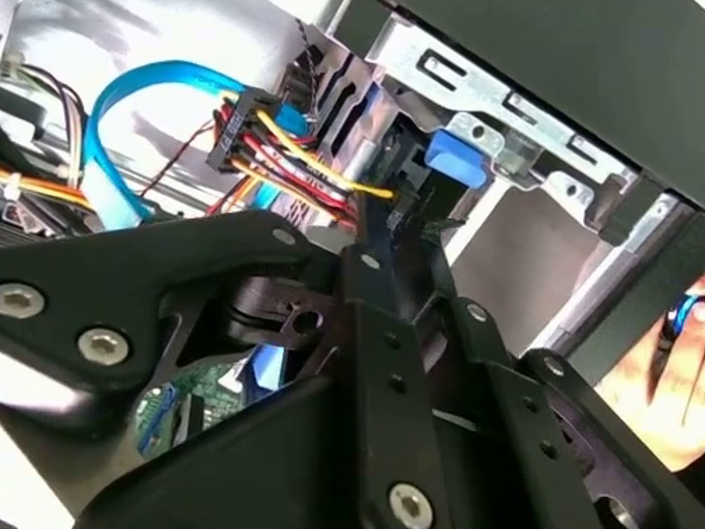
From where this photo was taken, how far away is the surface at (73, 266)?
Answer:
~7.7 centimetres.
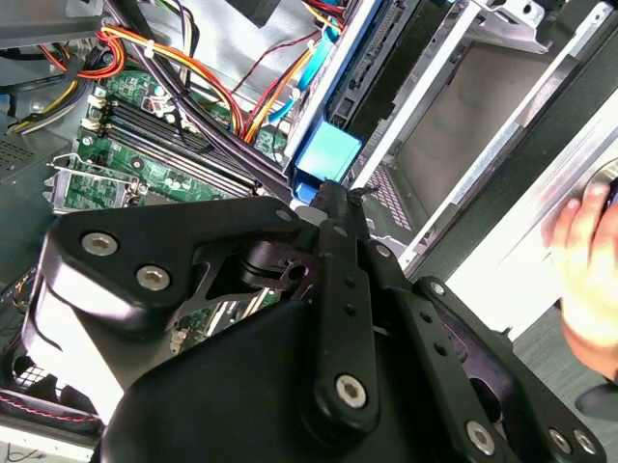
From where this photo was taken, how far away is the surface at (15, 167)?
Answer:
~27.3 centimetres.
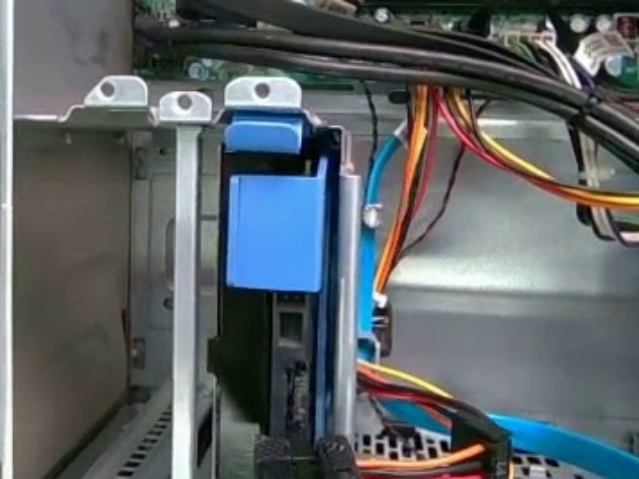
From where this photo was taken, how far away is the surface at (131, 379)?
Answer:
~32.6 centimetres.
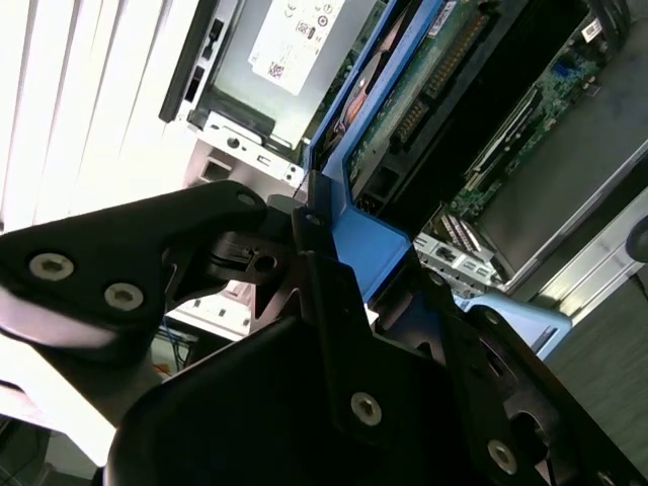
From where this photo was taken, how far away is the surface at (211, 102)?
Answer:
~29.3 centimetres.
